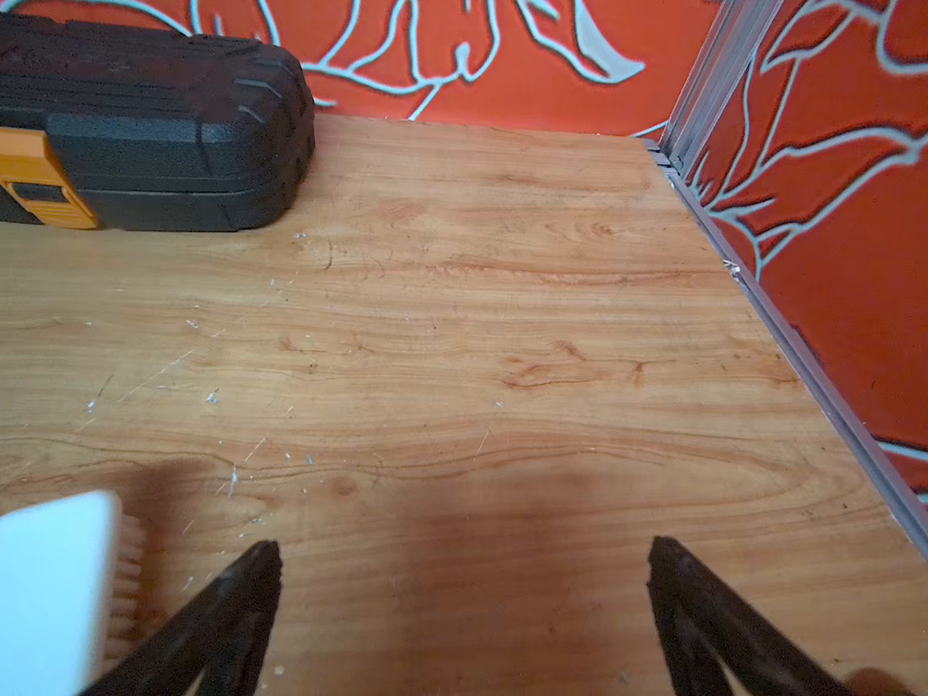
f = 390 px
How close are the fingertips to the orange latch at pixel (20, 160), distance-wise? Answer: approximately 30.3 cm
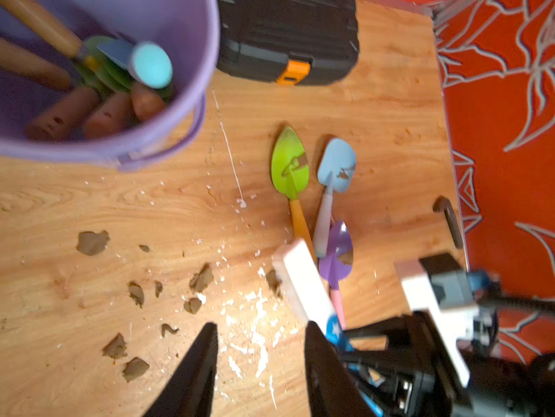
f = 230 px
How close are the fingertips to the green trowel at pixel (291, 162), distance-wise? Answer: approximately 32.2 cm
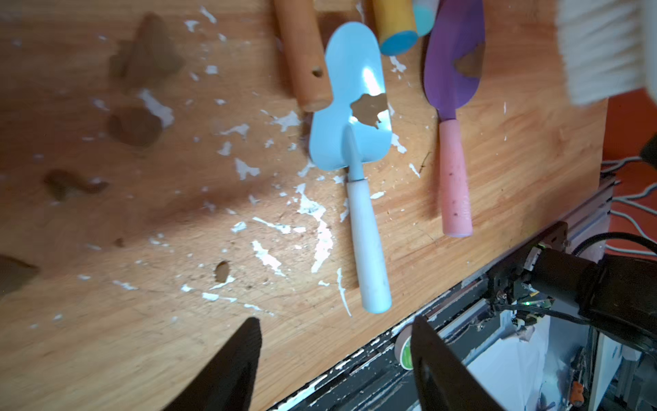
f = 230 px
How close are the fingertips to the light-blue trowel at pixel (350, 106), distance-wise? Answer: approximately 14.1 cm
